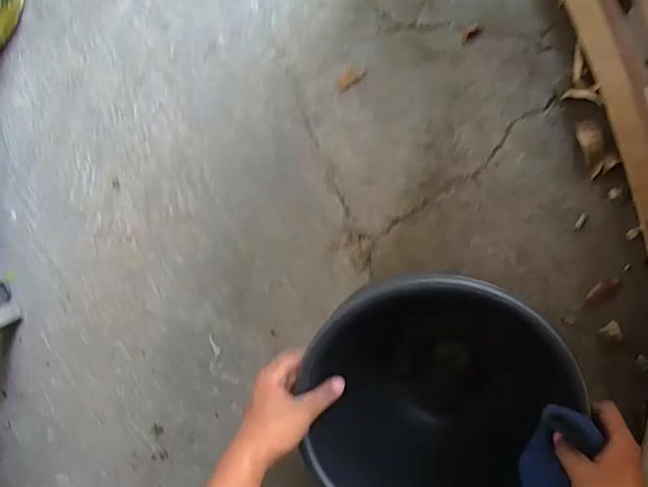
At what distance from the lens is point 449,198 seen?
83.7 cm

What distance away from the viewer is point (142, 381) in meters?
0.957

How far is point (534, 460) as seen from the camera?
1.490ft

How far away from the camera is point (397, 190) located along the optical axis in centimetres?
84.5

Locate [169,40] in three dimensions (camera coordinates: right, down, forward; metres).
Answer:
(-0.305, -0.376, 0.876)

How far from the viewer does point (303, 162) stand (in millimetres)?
862

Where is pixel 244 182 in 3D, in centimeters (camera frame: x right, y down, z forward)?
(-14.0, -10.5, 87.9)

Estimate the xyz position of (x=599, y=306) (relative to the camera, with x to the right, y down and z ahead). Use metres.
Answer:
(0.499, 0.109, 0.831)

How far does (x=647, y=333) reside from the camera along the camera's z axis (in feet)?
2.678

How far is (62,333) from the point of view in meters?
0.963

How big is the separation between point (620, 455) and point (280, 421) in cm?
32.5

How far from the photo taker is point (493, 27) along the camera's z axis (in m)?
0.789

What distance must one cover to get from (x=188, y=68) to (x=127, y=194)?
0.813 feet

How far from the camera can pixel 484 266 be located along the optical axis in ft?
2.697
